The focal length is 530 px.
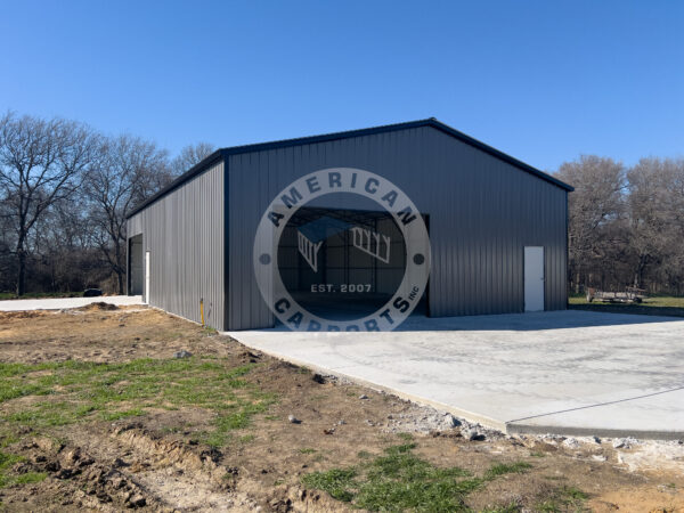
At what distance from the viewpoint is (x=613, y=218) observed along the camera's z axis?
35.9m

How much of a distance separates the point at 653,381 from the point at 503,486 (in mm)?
4675

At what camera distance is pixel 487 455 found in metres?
4.63

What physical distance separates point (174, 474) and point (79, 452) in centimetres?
103

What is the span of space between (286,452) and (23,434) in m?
2.63

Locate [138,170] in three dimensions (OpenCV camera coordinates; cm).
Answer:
(-1358, -574, 3566)

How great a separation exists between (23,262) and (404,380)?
29043 millimetres

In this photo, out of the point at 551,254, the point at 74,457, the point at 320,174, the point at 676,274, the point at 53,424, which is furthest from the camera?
the point at 676,274

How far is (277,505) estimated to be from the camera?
365cm

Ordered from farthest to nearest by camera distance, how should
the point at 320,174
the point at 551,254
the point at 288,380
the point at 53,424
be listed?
the point at 551,254, the point at 320,174, the point at 288,380, the point at 53,424

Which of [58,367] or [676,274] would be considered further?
[676,274]

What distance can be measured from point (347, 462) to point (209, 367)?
15.2 ft

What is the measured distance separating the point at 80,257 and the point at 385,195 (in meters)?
25.2

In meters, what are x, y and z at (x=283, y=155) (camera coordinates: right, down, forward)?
(-1.46, -2.50, 13.25)

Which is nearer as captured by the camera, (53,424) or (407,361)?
(53,424)

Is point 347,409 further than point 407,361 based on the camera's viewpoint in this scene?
No

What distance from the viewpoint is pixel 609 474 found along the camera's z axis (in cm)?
417

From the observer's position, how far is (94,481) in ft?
13.3

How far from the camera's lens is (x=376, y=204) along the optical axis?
48.9 ft

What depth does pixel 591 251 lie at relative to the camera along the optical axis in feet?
113

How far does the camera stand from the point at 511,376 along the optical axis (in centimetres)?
769

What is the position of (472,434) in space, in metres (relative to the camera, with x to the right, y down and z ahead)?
(1.24, 1.70, 5.09)

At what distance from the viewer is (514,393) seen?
262 inches
